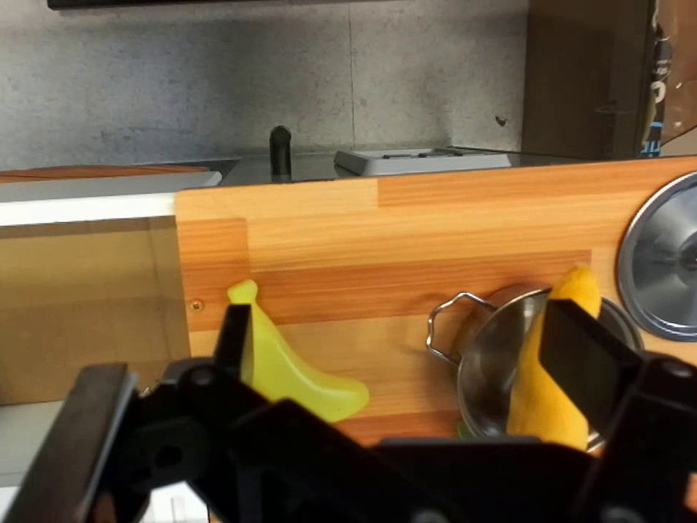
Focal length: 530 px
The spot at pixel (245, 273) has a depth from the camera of 29 cm.
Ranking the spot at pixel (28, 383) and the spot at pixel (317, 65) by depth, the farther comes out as the spot at pixel (317, 65).
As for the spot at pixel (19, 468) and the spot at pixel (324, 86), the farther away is the spot at pixel (324, 86).
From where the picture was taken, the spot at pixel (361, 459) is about 8 cm away.
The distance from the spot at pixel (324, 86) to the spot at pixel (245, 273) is 66 cm.
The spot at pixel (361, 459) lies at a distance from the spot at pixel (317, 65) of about 86 cm.
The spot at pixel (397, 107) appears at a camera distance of 90 cm.
